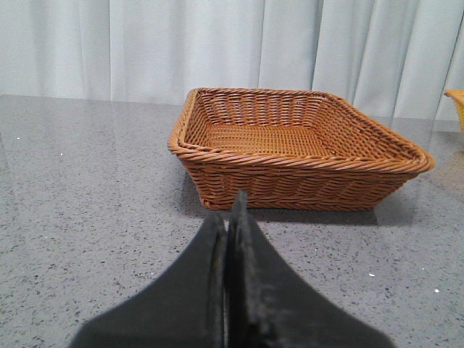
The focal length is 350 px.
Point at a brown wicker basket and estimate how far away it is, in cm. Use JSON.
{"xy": [299, 148], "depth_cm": 49.6}
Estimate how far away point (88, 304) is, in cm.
22.2
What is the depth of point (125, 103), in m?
0.772
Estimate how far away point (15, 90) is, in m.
0.757
